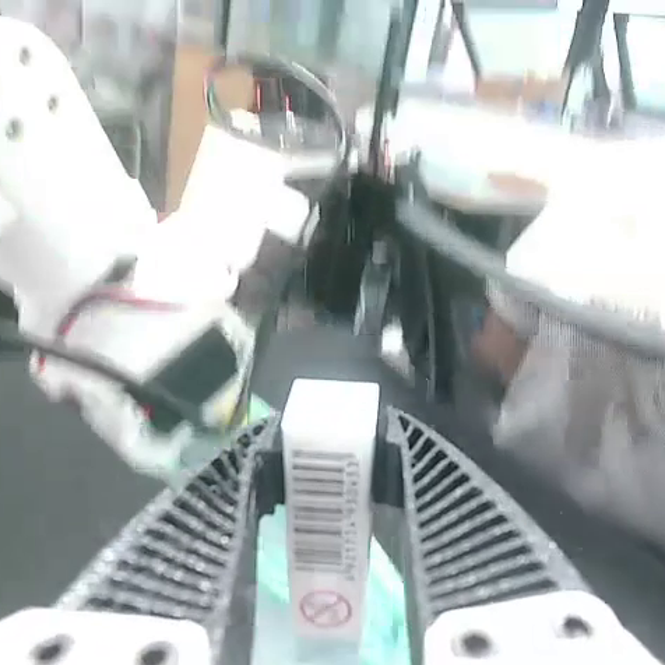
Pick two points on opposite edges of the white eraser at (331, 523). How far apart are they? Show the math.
Physical size: about 1.7 cm
Opposite edges: (287, 520), (371, 526)
Size in the image = sqrt((371 - 287)^2 + (526 - 520)^2) = 84 px
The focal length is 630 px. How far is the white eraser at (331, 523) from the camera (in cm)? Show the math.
Distance from the camera = focal length * physical size / size in the image = 630 * 1.7 / 84 = 12.8 cm
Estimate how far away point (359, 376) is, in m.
0.726
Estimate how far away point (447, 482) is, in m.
0.105
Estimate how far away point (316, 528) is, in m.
0.130
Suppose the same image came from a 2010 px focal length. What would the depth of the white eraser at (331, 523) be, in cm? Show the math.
Distance from the camera = focal length * physical size / size in the image = 2010 * 1.7 / 84 = 40.7 cm
